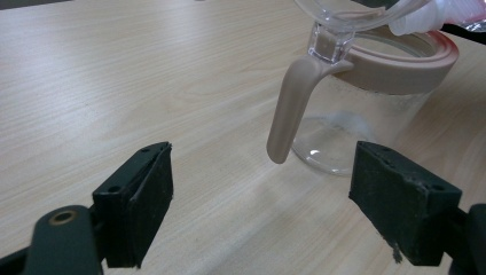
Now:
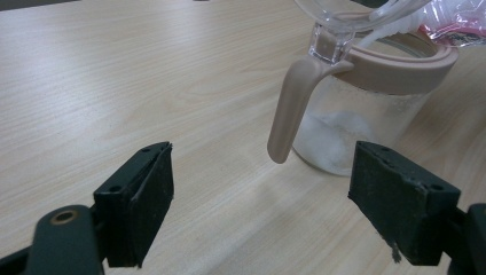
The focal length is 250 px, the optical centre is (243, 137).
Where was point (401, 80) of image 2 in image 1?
[401, 80]
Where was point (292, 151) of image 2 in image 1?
[292, 152]
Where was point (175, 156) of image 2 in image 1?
[175, 156]
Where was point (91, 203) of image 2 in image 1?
[89, 203]
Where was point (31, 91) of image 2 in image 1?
[28, 91]
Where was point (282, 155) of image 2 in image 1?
[281, 155]
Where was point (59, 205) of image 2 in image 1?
[57, 206]
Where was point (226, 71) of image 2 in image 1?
[225, 71]
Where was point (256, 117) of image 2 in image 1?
[255, 117]
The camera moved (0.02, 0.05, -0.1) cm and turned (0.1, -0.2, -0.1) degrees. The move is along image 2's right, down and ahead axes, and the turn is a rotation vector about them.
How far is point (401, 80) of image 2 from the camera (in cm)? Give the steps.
In image 1: (401, 80)
Lens distortion: small
With the camera's turn undone = (401, 80) rotated by (-0.1, 0.2, 0.1) degrees = (402, 81)
Parallax in x = 402 − 401 = 1 px, too small to triangulate
Depth ≈ 12.4 cm
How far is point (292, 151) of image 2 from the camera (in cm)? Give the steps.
In image 1: (292, 152)
Lens distortion: small
With the camera's turn undone = (292, 152) rotated by (-0.1, 0.2, 0.1) degrees = (293, 153)
Parallax in y = 153 − 151 = 2 px, too small to triangulate
Depth ≈ 20.1 cm
